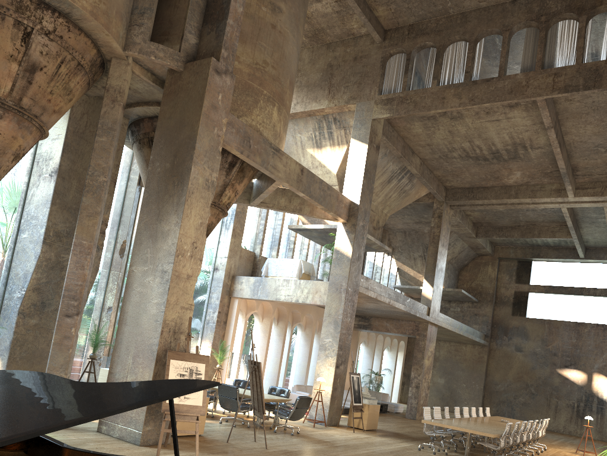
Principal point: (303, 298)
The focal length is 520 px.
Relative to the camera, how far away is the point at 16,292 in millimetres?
10356

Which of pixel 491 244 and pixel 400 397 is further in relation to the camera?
pixel 400 397

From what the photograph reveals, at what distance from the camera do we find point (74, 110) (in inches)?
415

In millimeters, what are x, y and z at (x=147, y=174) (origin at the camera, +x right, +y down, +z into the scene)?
(-2734, -2180, 9152)

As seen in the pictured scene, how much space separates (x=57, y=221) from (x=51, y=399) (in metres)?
9.67

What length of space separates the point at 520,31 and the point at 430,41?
522cm

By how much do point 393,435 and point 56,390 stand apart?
13.4m

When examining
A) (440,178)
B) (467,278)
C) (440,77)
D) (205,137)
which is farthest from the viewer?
(467,278)

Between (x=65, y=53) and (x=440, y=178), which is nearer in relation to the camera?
(x=65, y=53)

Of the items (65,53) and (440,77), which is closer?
(65,53)

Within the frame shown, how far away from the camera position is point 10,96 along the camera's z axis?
318 inches

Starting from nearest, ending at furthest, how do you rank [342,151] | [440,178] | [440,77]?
[440,77] < [342,151] < [440,178]

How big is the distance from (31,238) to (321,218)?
294 inches

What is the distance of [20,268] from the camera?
34.3ft

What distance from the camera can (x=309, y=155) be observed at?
57.2 ft

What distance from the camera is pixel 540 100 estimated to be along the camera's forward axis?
41.8 feet

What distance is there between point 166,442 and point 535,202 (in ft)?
55.2

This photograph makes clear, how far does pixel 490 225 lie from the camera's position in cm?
2515

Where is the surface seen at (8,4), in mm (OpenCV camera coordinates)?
(-4267, -4249, 7538)

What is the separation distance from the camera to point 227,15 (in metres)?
9.03

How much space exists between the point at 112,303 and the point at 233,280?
14.6 feet

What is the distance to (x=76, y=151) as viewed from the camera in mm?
10627

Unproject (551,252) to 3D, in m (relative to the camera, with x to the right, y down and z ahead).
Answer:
(12.97, -2.40, 27.24)
